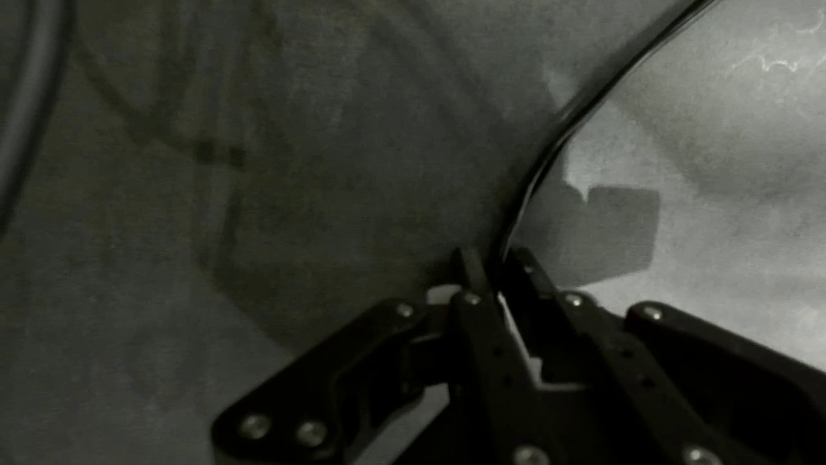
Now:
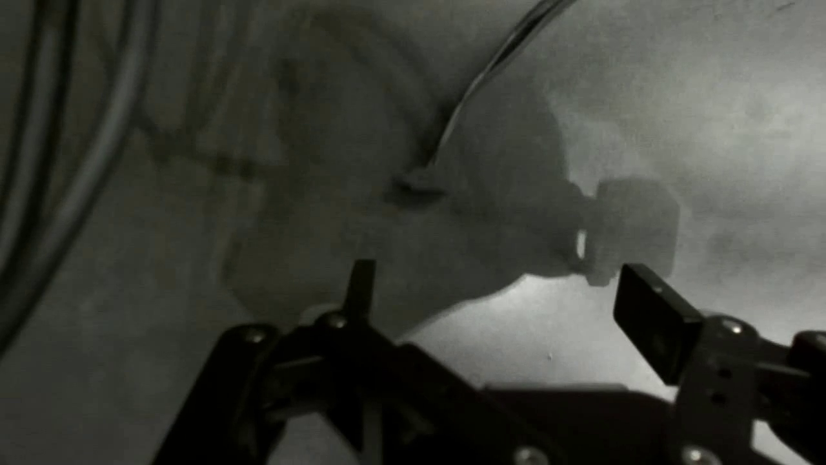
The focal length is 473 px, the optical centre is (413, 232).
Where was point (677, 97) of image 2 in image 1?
[729, 152]
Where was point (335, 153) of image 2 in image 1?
[376, 240]
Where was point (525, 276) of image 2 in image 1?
hidden
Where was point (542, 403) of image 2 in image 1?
on the gripper
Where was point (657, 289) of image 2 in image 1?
on the gripper
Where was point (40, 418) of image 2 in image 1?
out of view
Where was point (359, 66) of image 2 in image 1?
[392, 154]
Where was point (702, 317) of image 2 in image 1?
on the gripper
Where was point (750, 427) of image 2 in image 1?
on the gripper
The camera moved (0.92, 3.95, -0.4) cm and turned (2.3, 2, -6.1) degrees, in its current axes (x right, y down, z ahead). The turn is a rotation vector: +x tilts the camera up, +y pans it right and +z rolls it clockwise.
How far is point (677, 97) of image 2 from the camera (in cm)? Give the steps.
Match in image 1: (729, 152)
Lens distortion: small
With the camera's turn undone = (729, 152) rotated by (-2.3, -2, 6.1) degrees = (710, 205)
Shift in y = 205 - 97 = 108 px
Pixels from centre = 205 - 232 = -27 px
Depth = (focal length * move down - pixels from centre * move ahead) / shift = (473 * 3.95 - (-27) * (-0.4)) / 108 = (1868.35 - 10.8) / 108 = 1857.55 / 108 = 17.2 cm
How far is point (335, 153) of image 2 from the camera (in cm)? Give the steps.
Match in image 1: (376, 240)
Lens distortion: small
With the camera's turn undone = (376, 240) rotated by (-2.3, -2, 6.1) degrees = (358, 254)
Shift in y = 254 - 153 = 101 px
Pixels from centre = 254 - 232 = 22 px
Depth = (focal length * move down - pixels from centre * move ahead) / shift = (473 * 3.95 - 22 * (-0.4)) / 101 = (1868.35 - (-8.8)) / 101 = 1877.15 / 101 = 18.6 cm
